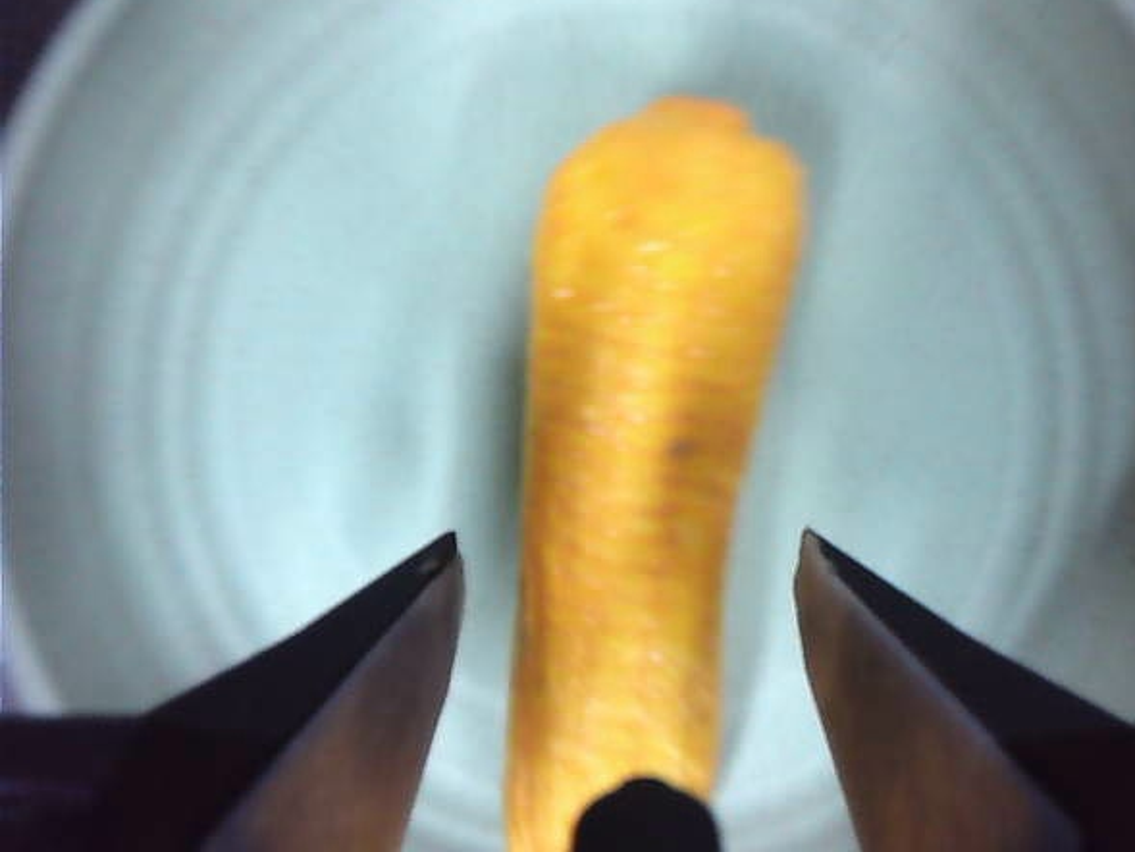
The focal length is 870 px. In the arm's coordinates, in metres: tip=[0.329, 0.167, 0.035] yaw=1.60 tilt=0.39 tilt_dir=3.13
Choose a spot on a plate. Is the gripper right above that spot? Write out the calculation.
Plate: at (232, 313)
Where the gripper would land: (631, 554)
Offset right in the image ≈ -0.069 m
Offset up in the image ≈ 0.037 m
Image right, in the arm's axes = (cos(yaw), sin(yaw)) = (cos(1.60), sin(1.60)) = (-0.029, 1.000)
Image up, in the arm's axes = (-sin(yaw), cos(yaw)) = (-1.000, -0.029)
Move = offset right × image right + offset up × image up = -0.069 × (-0.029, 1.000) + 0.037 × (-1.000, -0.029) = (-0.035, -0.070) m
New position = tip + move = (0.329, 0.167) + (-0.035, -0.070) = (0.294, 0.097) m
Distance to move = √((-0.035)² + (-0.070)²) = 0.078 m
Lined up (within 0.02 m)? 0.078 ≥ 0.02, so no
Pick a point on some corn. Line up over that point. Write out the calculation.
Corn: at (644, 486)
Where the gripper would land: (631, 554)
Offset right in the image ≈ 0.001 m
Offset up in the image ≈ 0.012 m
Image right, in the arm's axes = (cos(yaw), sin(yaw)) = (cos(1.60), sin(1.60)) = (-0.029, 1.000)
Image up, in the arm's axes = (-sin(yaw), cos(yaw)) = (-1.000, -0.029)
Move = offset right × image right + offset up × image up = 0.001 × (-0.029, 1.000) + 0.012 × (-1.000, -0.029) = (-0.012, 0.001) m
New position = tip + move = (0.329, 0.167) + (-0.012, 0.001) = (0.317, 0.168) m
Distance to move = √((-0.012)² + 0.001²) = 0.012 m
Lined up to begin with (within 0.02 m)? 0.012 < 0.02, so yes
